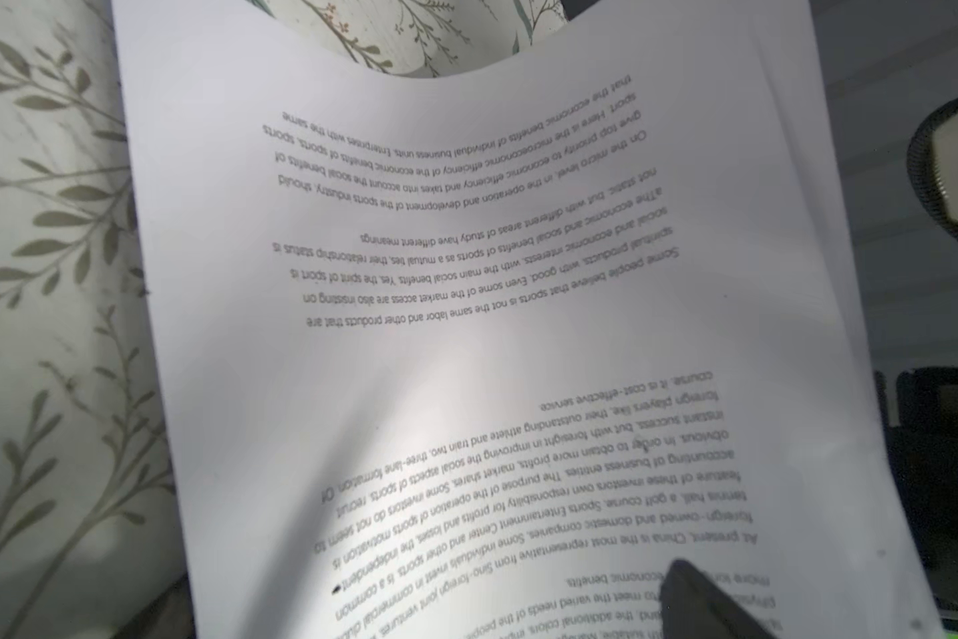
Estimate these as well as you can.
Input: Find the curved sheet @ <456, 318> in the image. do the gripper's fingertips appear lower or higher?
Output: lower
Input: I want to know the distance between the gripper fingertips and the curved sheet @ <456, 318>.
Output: 8.3 centimetres
